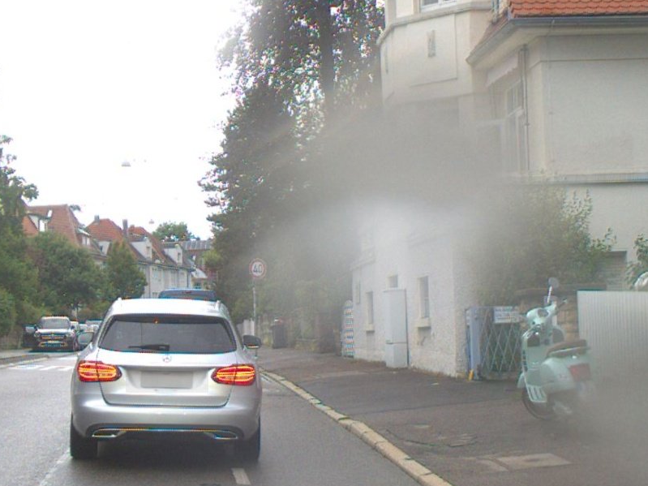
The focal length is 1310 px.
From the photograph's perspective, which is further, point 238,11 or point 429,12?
point 238,11

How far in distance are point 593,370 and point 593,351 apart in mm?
234

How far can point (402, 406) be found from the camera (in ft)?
55.3

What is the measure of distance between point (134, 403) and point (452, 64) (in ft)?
49.1

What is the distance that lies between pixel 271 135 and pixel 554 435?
20856mm

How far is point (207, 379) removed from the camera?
36.7 feet

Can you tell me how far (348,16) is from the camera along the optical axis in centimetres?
3641

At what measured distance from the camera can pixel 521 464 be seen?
11135 millimetres

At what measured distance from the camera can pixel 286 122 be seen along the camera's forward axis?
33925mm

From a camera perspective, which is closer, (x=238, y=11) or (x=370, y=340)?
(x=370, y=340)

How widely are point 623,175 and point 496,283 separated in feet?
10.6

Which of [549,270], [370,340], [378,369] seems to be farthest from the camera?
[370,340]

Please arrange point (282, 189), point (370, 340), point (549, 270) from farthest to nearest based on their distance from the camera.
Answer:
1. point (282, 189)
2. point (370, 340)
3. point (549, 270)

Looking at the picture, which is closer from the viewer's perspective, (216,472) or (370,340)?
(216,472)

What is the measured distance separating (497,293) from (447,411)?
488 cm

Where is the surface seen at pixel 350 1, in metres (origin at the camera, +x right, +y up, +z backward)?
(0.67, 5.80, -33.25)

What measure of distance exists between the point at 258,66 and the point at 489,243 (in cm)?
1438

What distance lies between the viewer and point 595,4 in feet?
71.3

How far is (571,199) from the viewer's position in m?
21.8

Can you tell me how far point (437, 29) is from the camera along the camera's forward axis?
984 inches

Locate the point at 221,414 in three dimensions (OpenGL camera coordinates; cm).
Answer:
(-88, -139, -1113)

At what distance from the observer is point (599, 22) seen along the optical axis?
21474mm

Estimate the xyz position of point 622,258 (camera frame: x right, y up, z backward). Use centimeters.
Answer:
(496, -25, -2203)
